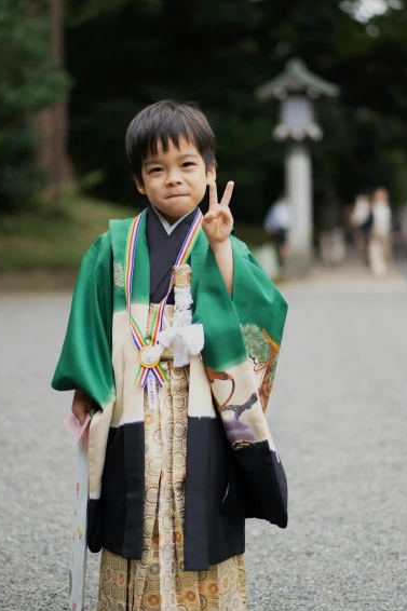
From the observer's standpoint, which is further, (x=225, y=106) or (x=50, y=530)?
(x=225, y=106)

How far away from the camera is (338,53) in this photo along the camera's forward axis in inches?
905

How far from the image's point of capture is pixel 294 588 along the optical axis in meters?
3.12

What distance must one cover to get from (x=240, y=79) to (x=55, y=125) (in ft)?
22.0

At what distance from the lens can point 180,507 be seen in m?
2.51

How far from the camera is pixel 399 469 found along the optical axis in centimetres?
455

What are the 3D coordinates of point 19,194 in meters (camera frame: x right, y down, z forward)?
(-2.78, -1.68, 13.72)

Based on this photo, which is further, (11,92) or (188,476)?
(11,92)

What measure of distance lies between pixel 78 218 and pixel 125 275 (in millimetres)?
11937

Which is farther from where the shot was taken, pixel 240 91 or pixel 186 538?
pixel 240 91

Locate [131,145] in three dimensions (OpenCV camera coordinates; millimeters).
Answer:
(-205, -453, 2548)

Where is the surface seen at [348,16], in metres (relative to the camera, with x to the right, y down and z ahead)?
(3.26, -6.51, 20.13)

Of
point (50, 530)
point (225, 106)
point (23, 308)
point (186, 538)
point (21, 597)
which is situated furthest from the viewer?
point (225, 106)

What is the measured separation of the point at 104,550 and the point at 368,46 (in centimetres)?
2205

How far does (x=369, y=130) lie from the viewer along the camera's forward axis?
28187mm

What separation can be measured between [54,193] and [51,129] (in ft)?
4.62

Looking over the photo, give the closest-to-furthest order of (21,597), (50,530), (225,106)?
(21,597), (50,530), (225,106)

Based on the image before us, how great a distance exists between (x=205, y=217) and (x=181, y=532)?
0.86 meters

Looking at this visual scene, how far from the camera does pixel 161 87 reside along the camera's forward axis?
63.5 feet

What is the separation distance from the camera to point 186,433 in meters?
2.53

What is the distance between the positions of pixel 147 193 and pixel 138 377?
20.4 inches

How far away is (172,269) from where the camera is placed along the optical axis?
101 inches

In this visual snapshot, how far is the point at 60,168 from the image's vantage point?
14.0 m
